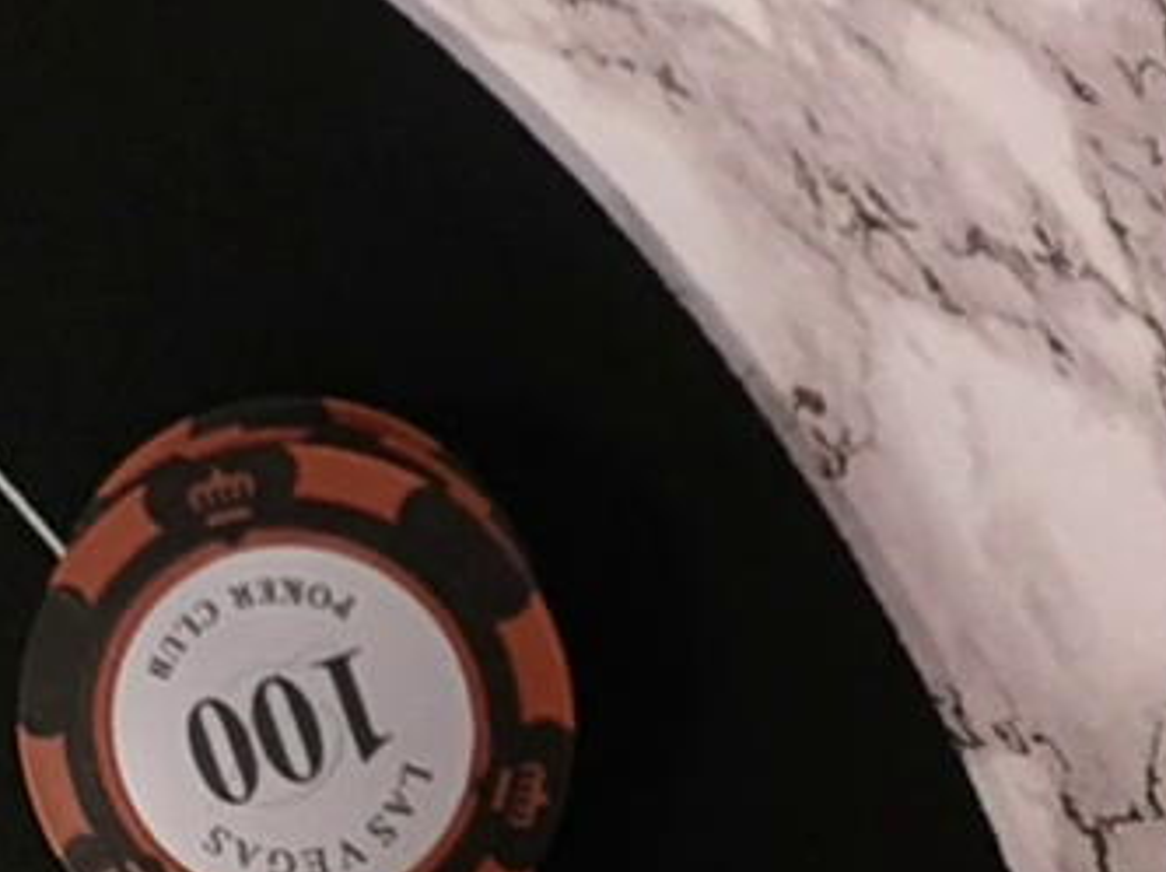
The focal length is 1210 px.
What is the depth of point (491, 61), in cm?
10.0
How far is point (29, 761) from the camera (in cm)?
7.9
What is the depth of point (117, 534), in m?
0.080
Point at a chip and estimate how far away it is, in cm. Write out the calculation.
Position in the image: (295, 681)
Edges: (30, 649), (567, 783)
Span in the image = √((567 - 30)² + (783 - 649)²) = 553 px
Physical span ≈ 3.9 cm
Distance = focal length × physical span / span in the image = 1210 × 3.9 / 553 = 8.5 cm
